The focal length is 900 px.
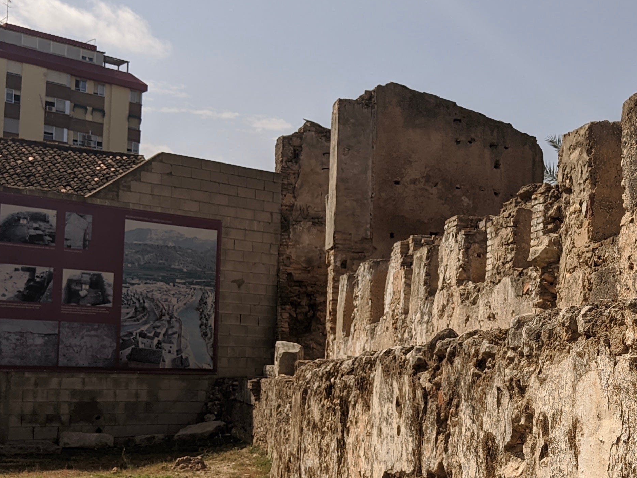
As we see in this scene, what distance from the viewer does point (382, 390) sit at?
520 cm

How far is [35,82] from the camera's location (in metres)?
41.9

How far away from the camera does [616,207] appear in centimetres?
493

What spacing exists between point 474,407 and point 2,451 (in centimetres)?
1333

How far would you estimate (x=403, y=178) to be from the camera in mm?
12441

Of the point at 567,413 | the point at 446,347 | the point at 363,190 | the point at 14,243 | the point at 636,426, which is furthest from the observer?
the point at 14,243

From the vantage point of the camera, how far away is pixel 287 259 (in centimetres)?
1925

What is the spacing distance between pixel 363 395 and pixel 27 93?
38756 millimetres

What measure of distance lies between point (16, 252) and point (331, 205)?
20.2 feet

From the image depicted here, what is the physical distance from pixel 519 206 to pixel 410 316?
7.69 feet

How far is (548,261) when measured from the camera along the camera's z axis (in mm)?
5506

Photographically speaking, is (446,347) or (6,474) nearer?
(446,347)

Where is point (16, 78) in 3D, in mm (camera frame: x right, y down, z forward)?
(-12801, -6804, 41446)

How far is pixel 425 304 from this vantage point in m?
7.83

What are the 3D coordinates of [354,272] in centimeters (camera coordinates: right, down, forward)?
(45, 41, 1093)

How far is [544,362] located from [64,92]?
4191 centimetres

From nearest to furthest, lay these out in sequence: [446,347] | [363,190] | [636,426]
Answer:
[636,426] → [446,347] → [363,190]

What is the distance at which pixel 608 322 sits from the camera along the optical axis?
260cm

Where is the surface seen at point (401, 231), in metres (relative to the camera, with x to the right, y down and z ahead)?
(1.17, -0.11, 12.56)

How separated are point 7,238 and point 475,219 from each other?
1086 cm

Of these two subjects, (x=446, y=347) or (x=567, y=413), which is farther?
(x=446, y=347)

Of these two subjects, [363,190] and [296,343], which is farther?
[296,343]

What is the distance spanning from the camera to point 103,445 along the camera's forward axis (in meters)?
15.9
